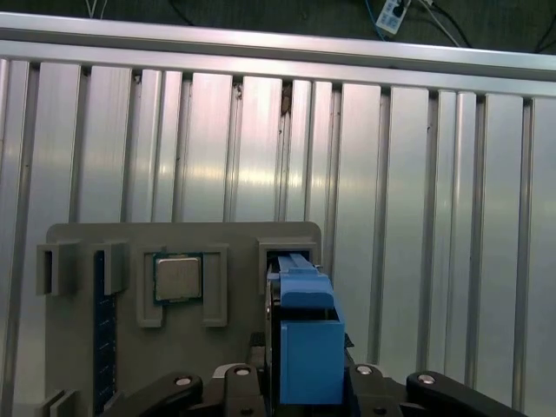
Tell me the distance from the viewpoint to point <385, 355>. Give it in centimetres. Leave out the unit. 27.1
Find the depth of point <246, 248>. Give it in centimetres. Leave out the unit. 26.0
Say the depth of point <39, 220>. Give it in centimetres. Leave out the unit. 26.4
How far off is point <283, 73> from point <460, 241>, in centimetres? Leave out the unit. 19.6
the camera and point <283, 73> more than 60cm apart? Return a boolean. False
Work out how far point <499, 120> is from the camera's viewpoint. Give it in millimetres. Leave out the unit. 281
